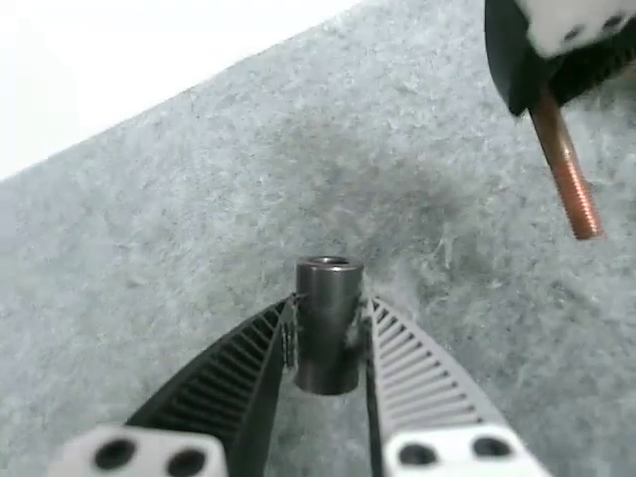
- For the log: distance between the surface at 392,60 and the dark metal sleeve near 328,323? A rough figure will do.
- approx 268mm
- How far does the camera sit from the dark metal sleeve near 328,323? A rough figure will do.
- Around 126mm.
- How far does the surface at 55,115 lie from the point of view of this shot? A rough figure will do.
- Roughly 414mm from the viewpoint.
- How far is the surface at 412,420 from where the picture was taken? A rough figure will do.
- It's about 82mm away.
